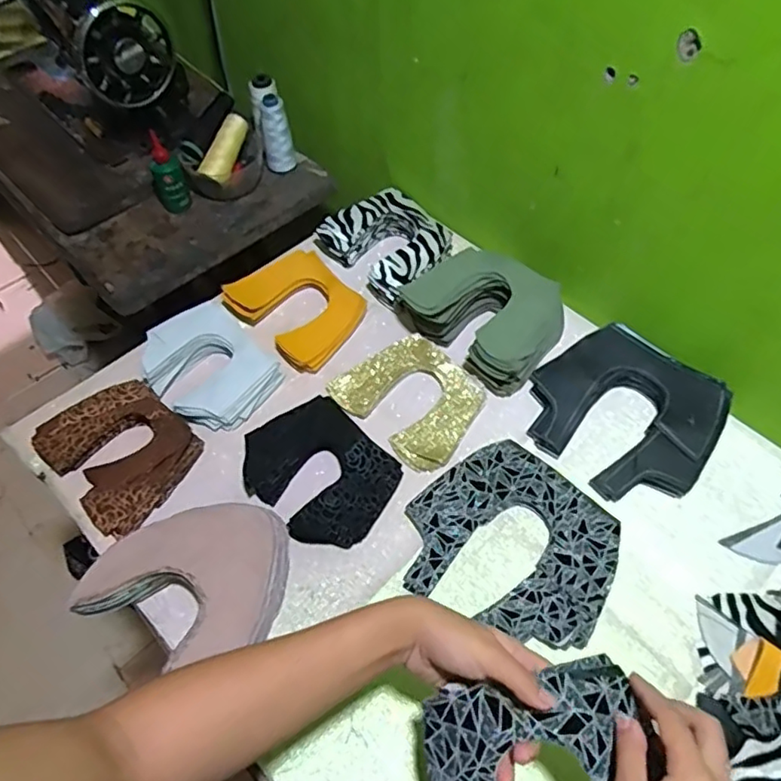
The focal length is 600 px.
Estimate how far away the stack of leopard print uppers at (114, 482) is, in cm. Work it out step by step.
Edge pixels: (57, 413), (144, 522)
True size ~ 15.2 cm
Apparent size = sqrt((144 - 57)**2 + (522 - 413)**2) = 139 px
Depth = focal length * true size / apparent size = 600 * 15.2 / 139 = 65.6 cm
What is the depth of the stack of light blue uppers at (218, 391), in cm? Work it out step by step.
Edge pixels: (157, 326), (247, 419)
True size ~ 15.2 cm
Apparent size = sqrt((247 - 157)**2 + (419 - 326)**2) = 129 px
Depth = focal length * true size / apparent size = 600 * 15.2 / 129 = 70.7 cm
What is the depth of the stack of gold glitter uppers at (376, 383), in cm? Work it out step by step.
Edge pixels: (343, 373), (446, 464)
True size ~ 15.9 cm
Apparent size = sqrt((446 - 343)**2 + (464 - 373)**2) = 137 px
Depth = focal length * true size / apparent size = 600 * 15.9 / 137 = 69.6 cm
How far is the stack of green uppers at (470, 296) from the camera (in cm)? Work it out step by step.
Edge pixels: (403, 286), (527, 380)
True size ~ 18.8 cm
Apparent size = sqrt((527 - 403)**2 + (380 - 286)**2) = 156 px
Depth = focal length * true size / apparent size = 600 * 18.8 / 156 = 72.3 cm
